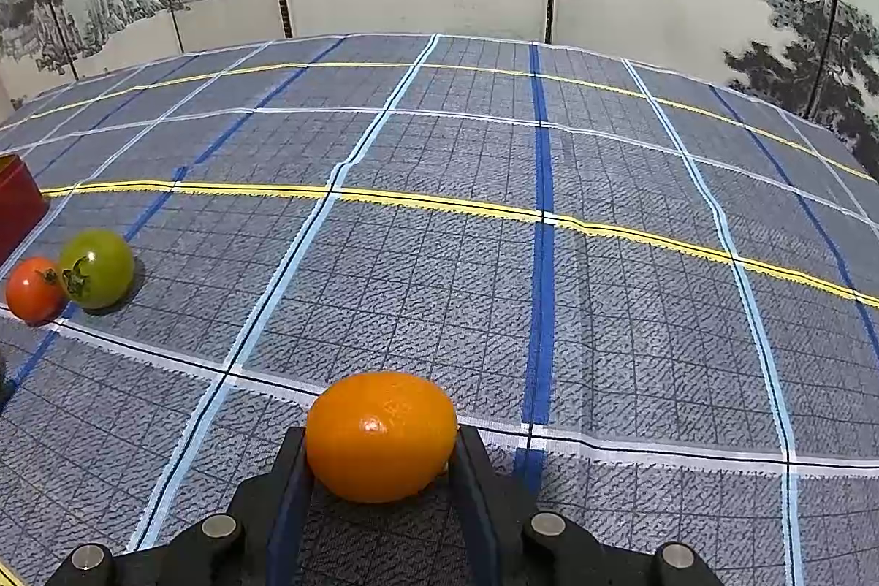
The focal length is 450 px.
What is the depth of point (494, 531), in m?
0.08
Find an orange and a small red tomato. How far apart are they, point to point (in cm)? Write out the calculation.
Orange: pixel (381, 434), depth ≈ 9.9 cm
Small red tomato: pixel (36, 299), depth ≈ 16.6 cm
Gap in the image plane ≈ 16.6 cm
Depth gap = 16.6 - 9.9 = 6.7 cm
Total distance = √(gap in the image plane² + depth gap²) = √(16.6² + 6.7²) = 17.9 cm
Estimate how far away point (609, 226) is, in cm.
18.6
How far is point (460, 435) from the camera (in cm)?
10.9
